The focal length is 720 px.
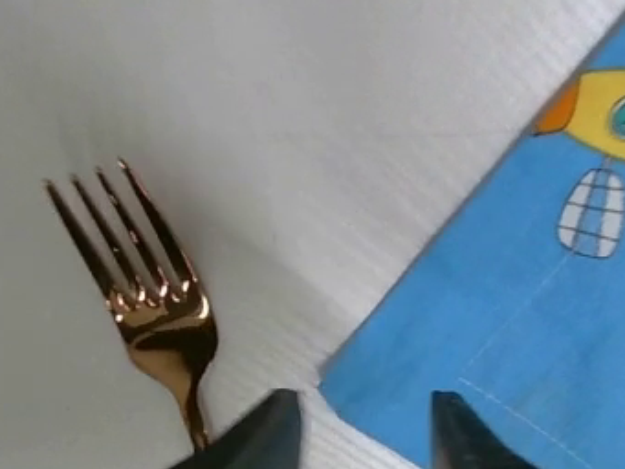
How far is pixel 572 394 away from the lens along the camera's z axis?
0.184m

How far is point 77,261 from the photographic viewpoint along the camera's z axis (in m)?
0.180

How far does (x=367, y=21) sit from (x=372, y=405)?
0.095m

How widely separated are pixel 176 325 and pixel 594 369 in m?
0.109

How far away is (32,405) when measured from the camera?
7.50 inches

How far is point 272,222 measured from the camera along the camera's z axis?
0.577ft

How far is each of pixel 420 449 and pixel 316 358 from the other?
0.129ft

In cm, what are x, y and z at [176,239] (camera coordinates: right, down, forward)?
(-3.2, 0.2, 17.8)

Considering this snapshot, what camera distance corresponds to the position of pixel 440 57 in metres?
0.165

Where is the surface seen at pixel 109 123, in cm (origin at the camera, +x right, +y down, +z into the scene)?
(-4.5, -2.4, 17.2)

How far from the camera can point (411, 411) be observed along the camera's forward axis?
187 millimetres

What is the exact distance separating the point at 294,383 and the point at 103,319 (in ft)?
0.165

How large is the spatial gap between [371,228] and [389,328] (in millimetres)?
27

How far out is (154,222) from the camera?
6.96 inches

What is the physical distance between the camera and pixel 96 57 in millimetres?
169

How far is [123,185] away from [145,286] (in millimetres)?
25

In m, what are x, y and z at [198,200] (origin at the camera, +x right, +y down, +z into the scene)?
(-0.026, -0.008, 0.176)

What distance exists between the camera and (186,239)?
0.178 m
